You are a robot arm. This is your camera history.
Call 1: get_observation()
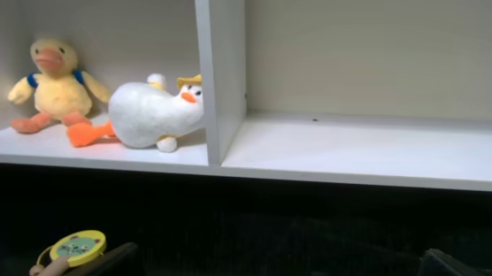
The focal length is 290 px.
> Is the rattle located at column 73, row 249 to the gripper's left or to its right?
left
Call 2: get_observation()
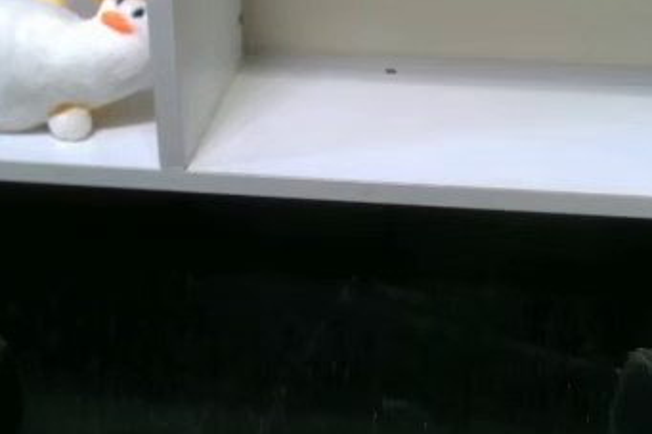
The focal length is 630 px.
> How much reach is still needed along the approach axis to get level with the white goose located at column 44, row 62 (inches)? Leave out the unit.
8.7
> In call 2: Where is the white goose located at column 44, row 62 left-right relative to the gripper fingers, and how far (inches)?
5.5 left
